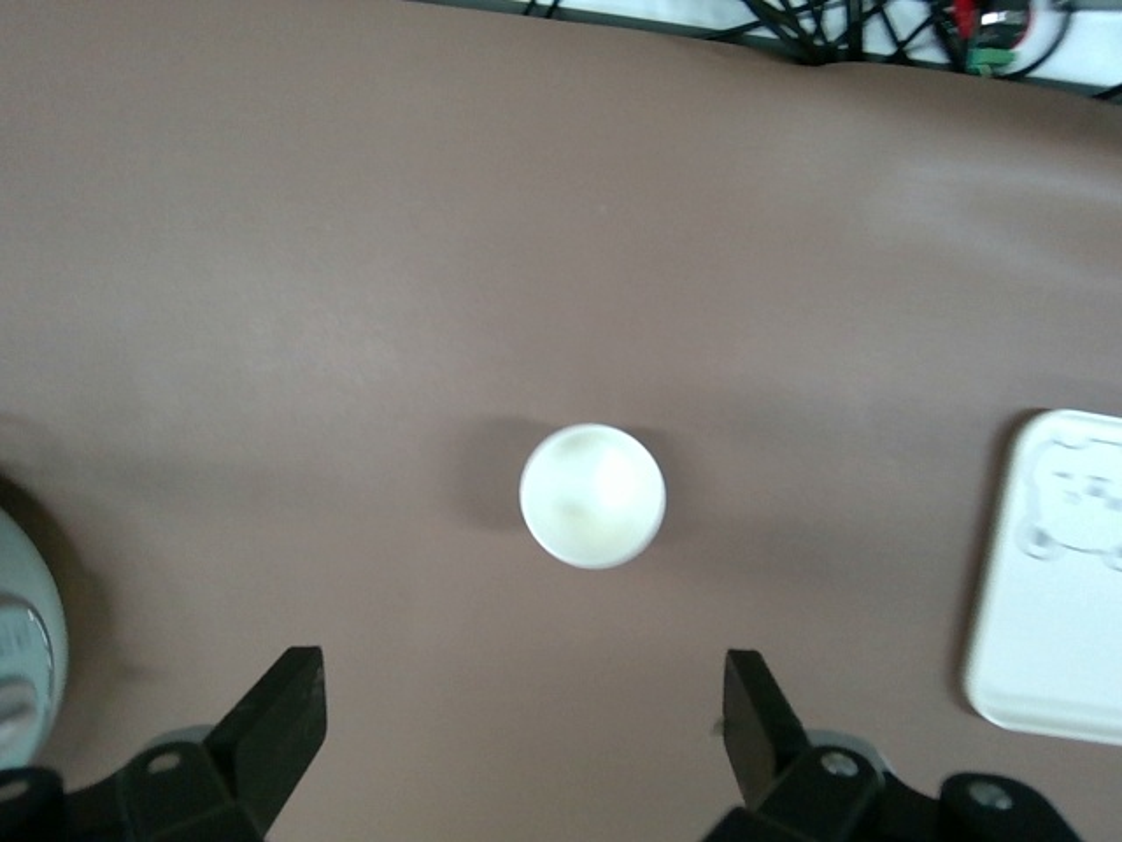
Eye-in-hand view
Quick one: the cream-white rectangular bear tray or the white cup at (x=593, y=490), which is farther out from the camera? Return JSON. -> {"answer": "cream-white rectangular bear tray"}
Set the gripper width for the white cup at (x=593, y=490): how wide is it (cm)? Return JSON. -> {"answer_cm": 8.0}
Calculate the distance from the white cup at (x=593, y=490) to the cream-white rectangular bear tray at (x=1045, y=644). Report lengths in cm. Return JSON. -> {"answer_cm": 35.1}
